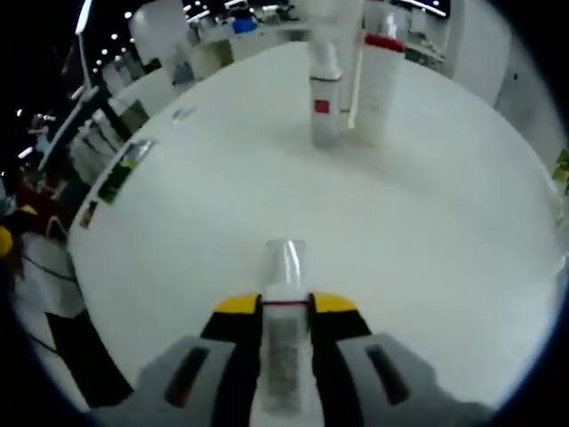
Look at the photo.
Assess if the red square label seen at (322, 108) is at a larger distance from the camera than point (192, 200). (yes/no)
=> no
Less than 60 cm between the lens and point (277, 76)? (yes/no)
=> yes
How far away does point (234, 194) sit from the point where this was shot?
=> 18.1 cm
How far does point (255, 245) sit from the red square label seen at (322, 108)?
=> 14.1 cm
